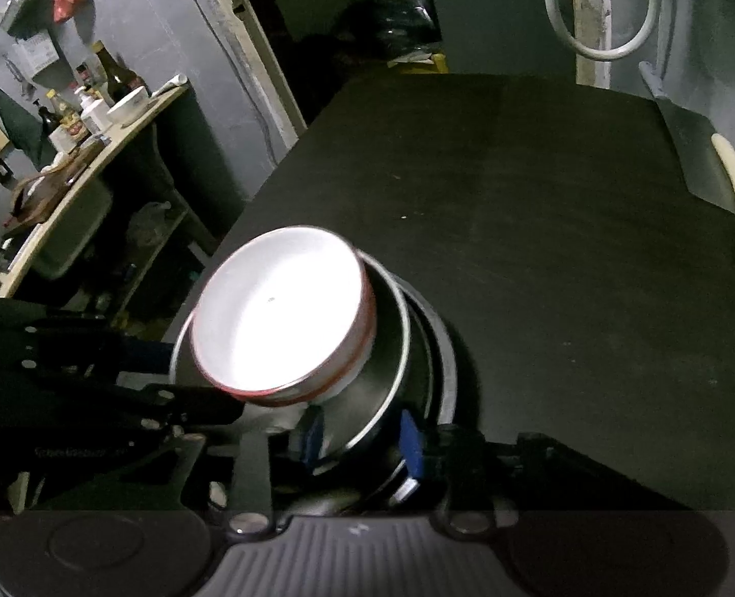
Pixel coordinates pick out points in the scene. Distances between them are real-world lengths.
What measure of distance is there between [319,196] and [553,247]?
20.5cm

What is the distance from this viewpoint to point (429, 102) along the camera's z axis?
392 millimetres

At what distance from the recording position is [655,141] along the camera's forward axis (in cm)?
27.9

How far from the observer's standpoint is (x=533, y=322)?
0.704ft

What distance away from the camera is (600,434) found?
0.167 m

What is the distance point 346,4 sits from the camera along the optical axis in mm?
1308

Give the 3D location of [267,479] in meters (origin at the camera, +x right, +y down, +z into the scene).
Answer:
(-0.019, 0.034, 0.065)

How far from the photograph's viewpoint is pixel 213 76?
0.789 m

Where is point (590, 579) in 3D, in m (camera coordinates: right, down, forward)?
(0.030, 0.037, 0.034)

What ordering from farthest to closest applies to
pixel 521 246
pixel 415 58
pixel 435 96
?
1. pixel 415 58
2. pixel 435 96
3. pixel 521 246

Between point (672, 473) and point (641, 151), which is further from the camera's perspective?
point (641, 151)

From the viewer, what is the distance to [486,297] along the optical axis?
0.233 meters

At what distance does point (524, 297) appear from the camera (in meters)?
0.226

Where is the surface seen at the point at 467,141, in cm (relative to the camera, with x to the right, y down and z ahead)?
(9.5, -15.1, 33.2)

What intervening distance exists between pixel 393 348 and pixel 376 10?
1713mm

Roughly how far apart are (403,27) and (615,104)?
1336 millimetres

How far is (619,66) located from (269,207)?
652 millimetres

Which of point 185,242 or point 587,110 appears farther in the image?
point 185,242

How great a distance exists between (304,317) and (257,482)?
7.7 centimetres

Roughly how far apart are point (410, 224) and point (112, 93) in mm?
1079

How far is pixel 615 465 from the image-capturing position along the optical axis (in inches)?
6.06

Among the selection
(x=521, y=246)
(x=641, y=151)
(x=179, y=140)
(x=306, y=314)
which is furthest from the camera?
(x=179, y=140)

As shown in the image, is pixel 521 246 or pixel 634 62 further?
pixel 634 62
